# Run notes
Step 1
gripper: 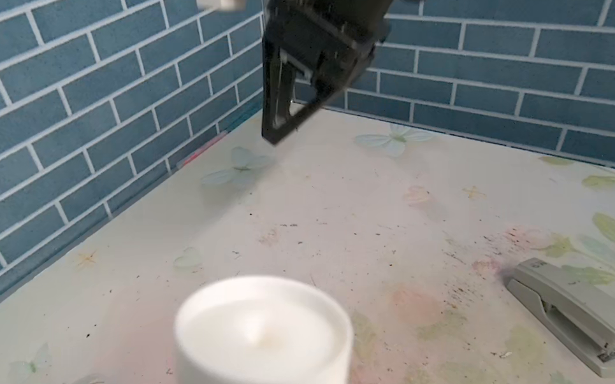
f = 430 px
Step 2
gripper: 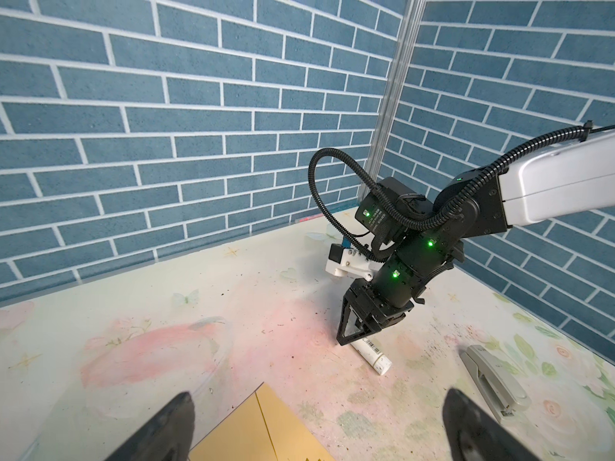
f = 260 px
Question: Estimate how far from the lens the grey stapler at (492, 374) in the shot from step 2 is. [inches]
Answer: Around 14 inches

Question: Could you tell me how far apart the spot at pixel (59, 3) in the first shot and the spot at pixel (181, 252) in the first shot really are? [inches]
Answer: Around 12 inches

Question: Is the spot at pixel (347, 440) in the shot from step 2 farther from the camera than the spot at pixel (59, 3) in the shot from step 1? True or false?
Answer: False

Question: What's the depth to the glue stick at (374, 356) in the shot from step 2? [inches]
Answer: Around 15 inches

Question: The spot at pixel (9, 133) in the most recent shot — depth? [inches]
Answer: Around 14 inches

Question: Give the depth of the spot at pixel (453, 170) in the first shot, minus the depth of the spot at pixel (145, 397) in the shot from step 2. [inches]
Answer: 12 inches

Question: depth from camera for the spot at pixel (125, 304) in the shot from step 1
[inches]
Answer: Around 18 inches

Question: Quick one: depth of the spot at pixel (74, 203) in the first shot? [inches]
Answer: Around 22 inches

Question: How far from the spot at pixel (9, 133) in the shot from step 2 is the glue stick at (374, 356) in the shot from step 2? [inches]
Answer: Around 22 inches

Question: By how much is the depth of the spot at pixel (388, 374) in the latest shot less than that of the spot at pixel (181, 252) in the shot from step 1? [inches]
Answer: 5 inches

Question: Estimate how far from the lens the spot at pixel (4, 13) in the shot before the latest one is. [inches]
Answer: Around 17 inches

